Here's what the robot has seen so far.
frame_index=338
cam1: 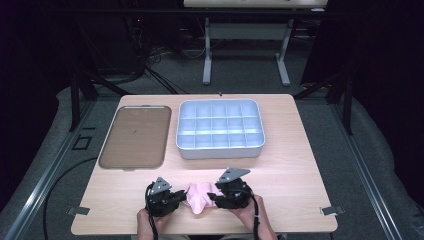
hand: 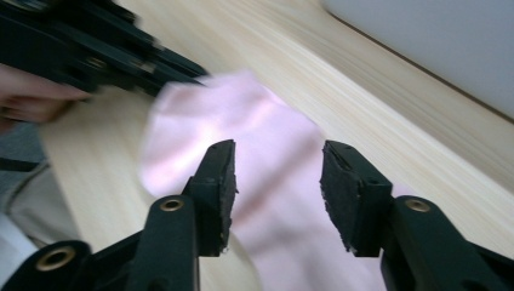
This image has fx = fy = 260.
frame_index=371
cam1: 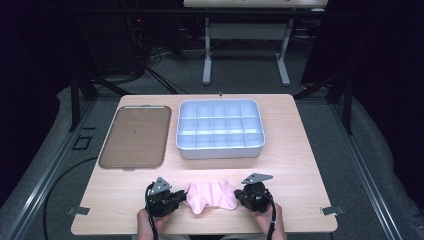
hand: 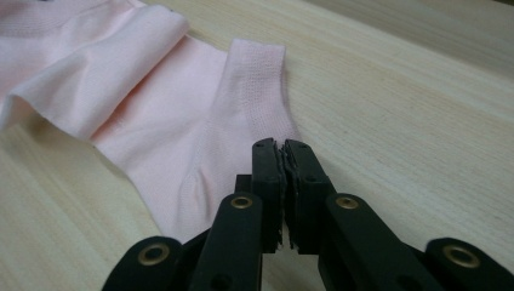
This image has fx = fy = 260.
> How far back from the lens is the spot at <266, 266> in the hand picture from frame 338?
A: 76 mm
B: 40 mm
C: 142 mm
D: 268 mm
C
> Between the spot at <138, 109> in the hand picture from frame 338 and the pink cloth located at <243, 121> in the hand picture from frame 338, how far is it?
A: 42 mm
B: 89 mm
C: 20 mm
B
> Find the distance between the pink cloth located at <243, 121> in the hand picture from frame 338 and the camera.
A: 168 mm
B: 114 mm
A
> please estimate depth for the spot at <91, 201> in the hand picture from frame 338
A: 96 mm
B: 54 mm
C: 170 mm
C
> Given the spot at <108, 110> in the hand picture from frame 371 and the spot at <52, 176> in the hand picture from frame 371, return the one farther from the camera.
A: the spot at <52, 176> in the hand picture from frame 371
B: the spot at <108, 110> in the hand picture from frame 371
A
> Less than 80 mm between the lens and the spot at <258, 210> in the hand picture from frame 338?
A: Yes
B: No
B
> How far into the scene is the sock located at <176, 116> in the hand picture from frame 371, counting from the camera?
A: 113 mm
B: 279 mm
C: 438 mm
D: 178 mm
A
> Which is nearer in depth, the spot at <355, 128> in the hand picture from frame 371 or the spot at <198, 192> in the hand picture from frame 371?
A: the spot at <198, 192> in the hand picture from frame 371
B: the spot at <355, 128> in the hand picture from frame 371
A
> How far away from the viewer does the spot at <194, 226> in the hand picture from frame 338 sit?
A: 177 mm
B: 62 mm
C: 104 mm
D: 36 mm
B
